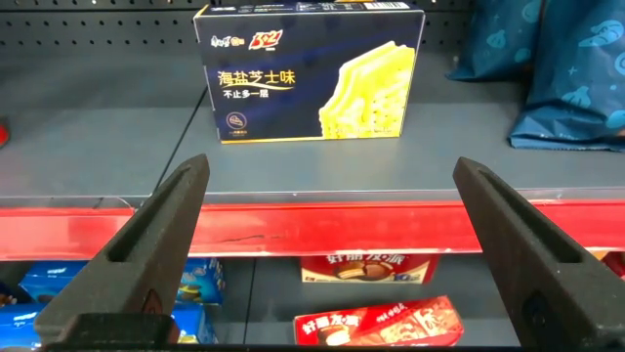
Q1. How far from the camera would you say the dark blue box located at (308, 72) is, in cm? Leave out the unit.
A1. 24.0

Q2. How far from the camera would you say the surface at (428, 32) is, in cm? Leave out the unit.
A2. 42.7

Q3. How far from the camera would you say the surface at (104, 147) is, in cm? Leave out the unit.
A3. 27.8

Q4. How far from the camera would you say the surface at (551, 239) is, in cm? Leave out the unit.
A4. 8.3

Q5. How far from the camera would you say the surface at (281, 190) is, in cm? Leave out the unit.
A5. 23.3

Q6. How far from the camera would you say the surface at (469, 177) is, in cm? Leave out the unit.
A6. 11.5

